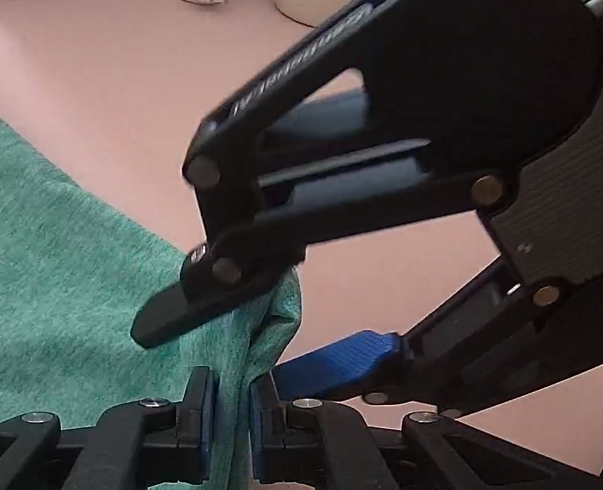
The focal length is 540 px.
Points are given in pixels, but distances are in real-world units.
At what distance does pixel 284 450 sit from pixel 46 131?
0.23 metres

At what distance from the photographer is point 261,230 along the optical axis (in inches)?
4.15

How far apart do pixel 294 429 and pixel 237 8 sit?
0.40 meters

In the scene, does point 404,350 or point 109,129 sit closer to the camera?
point 404,350

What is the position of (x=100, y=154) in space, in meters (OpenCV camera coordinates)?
(-0.102, -0.047, 0.261)

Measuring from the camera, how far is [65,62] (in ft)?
0.99

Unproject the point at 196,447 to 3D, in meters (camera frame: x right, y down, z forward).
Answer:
(-0.019, 0.038, 0.093)

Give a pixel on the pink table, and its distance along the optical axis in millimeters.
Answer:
[102, 59], 316 millimeters

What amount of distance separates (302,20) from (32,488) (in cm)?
42.4

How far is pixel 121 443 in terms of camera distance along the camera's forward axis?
8.2cm

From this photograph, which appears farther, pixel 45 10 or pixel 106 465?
pixel 45 10

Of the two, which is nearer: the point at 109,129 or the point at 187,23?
the point at 109,129

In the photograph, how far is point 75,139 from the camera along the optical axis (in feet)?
0.86

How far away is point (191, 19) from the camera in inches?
15.35

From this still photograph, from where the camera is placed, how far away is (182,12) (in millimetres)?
395

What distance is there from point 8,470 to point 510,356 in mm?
100

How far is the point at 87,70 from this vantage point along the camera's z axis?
11.93 inches

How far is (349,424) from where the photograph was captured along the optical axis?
0.10m
